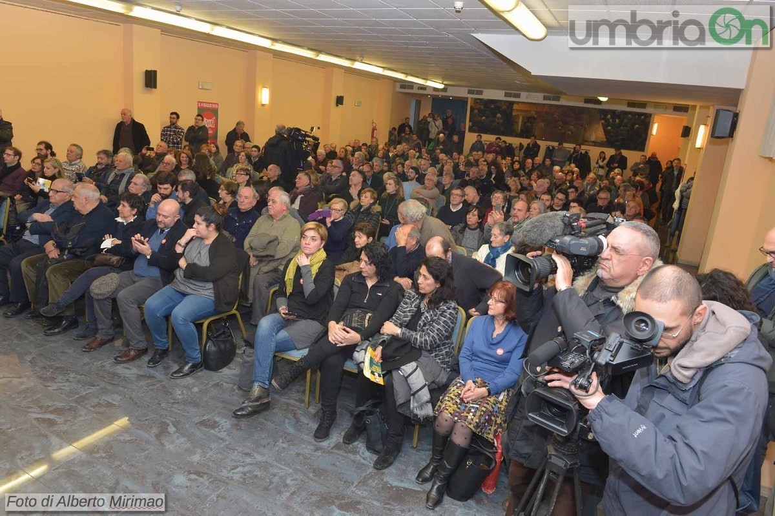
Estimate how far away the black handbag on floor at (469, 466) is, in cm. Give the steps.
Endpoints: (488, 441), (455, 500)
Actual size ~ 38.6 cm
Apparent size = sqrt((488 - 455)**2 + (500 - 441)**2) = 68 px
Focal length ~ 530 px
Distance from the camera = focal length * actual size / apparent size = 530 * 38.6 / 68 = 300.9 cm
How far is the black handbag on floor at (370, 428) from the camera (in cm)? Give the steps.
Endpoints: (371, 399), (371, 453)
Actual size ~ 34.9 cm
Apparent size = 453 - 399 = 54 px
Distance from the camera = focal length * actual size / apparent size = 530 * 34.9 / 54 = 342.5 cm
